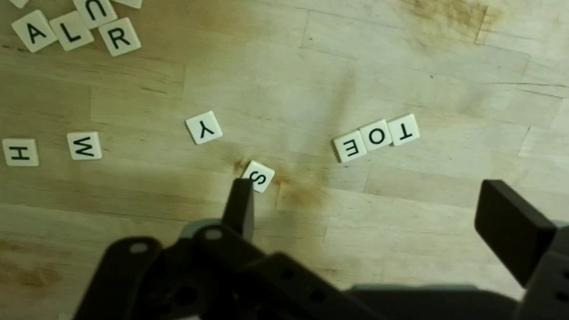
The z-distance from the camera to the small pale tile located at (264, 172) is 11.4 inches.
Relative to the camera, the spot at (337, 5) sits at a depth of 9.9 inches.
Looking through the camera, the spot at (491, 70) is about 10.7 inches away.
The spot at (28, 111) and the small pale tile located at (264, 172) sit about 6.1 inches from each other.
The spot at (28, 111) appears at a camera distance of 10.4 inches.
